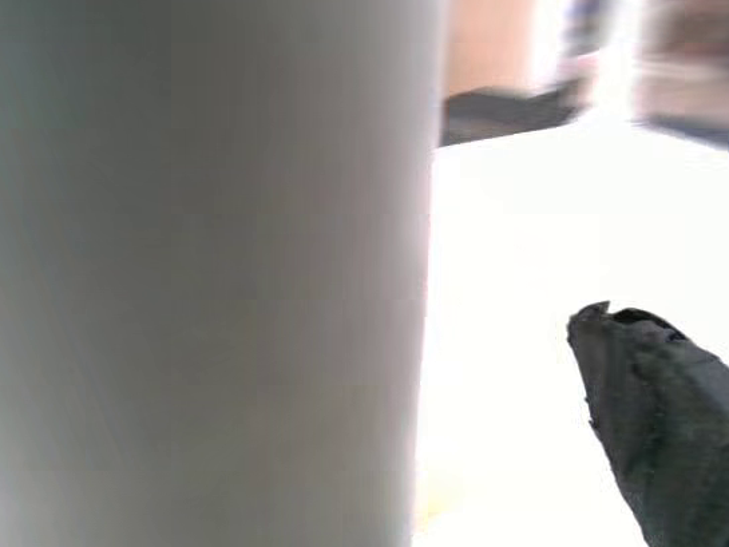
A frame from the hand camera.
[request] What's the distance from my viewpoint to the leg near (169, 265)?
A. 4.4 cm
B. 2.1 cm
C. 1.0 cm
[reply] A.
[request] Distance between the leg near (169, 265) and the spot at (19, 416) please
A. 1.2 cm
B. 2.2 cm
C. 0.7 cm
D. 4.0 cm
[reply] B.
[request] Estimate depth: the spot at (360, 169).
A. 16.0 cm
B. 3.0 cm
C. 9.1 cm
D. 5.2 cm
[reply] D.
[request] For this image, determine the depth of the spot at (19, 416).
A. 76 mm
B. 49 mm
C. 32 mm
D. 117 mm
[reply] B.
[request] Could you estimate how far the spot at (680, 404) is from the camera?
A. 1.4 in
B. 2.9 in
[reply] B.
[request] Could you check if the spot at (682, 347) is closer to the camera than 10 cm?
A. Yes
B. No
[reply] A.
